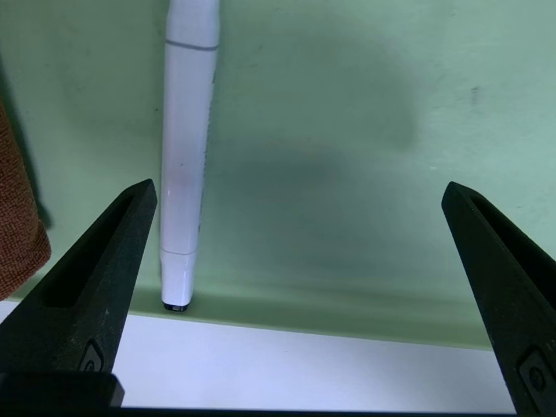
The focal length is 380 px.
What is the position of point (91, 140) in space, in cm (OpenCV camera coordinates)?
(-7.4, -2.7, 14.5)

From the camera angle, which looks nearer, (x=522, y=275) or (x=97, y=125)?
(x=522, y=275)

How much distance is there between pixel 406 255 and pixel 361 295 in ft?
0.099

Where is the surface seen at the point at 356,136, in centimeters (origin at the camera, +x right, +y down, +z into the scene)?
(2.9, -2.7, 14.2)

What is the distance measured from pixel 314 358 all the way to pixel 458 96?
150mm

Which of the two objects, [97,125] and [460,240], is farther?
[97,125]

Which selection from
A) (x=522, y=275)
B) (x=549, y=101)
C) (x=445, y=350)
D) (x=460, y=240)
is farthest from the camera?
(x=445, y=350)

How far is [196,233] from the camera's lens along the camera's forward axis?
0.153 m

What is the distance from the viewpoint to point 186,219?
0.147 m

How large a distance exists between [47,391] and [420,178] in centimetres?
13.8

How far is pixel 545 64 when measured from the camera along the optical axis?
0.129 m

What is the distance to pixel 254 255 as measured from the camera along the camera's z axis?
17.1 centimetres

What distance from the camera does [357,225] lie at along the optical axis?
0.532 ft

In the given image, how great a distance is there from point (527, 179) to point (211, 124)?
0.411 feet

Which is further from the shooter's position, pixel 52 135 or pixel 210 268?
pixel 210 268

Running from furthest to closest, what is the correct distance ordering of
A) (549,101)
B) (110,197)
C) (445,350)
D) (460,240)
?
1. (445,350)
2. (110,197)
3. (549,101)
4. (460,240)

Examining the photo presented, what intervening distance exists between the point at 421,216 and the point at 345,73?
0.068 m

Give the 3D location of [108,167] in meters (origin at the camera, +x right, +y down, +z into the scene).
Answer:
(-0.069, -0.017, 0.151)

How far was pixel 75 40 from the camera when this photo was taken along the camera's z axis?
0.127 meters

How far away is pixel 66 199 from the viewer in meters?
0.159

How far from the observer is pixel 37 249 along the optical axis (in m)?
0.148

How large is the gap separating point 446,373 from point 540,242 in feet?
0.305

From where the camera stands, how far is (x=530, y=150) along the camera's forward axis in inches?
5.67
